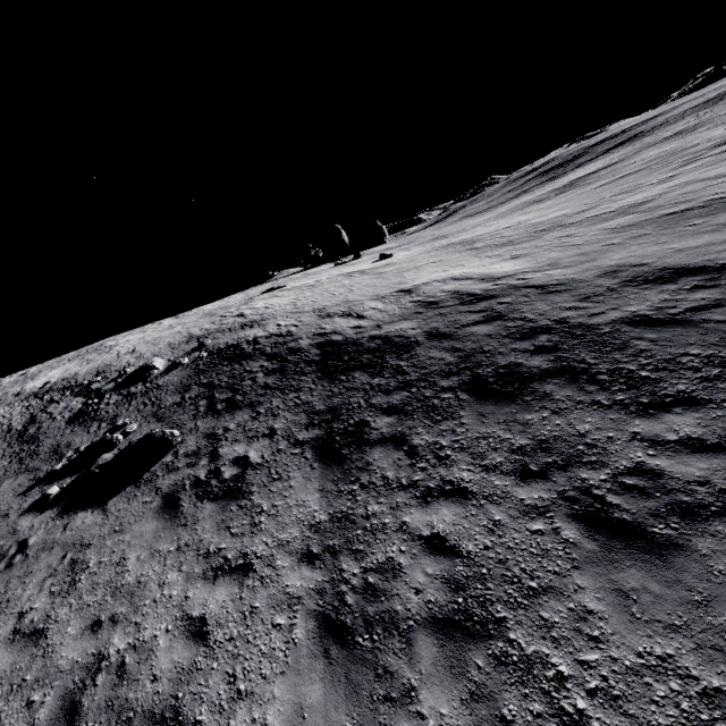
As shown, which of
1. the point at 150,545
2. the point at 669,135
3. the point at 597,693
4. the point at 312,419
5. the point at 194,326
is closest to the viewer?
the point at 597,693

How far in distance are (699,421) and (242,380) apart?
1342 centimetres

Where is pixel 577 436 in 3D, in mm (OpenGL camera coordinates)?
(3828, -1303, -6465)

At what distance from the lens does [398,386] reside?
34.1ft

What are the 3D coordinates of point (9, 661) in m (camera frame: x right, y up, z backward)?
(-6.33, -5.36, -6.50)

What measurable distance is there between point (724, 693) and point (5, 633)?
36.6ft

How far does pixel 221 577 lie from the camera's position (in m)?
6.62

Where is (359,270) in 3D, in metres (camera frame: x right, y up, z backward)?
(-0.37, 8.64, -33.91)

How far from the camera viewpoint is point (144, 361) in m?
20.7

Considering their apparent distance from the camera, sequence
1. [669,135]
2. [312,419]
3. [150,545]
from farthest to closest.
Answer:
[669,135]
[312,419]
[150,545]

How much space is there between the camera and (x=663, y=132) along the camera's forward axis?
4766 centimetres

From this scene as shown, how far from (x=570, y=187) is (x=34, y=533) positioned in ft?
169

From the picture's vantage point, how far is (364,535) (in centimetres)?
636

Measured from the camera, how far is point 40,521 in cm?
1005

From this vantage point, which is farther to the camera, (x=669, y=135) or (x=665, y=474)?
(x=669, y=135)

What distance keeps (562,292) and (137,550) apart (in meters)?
13.8

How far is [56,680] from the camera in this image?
5895 mm

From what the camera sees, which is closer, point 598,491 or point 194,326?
point 598,491

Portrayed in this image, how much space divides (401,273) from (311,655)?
2099cm

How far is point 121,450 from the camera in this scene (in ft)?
38.8

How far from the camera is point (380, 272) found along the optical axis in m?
26.6

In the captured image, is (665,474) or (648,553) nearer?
(648,553)

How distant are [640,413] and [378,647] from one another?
5650 millimetres
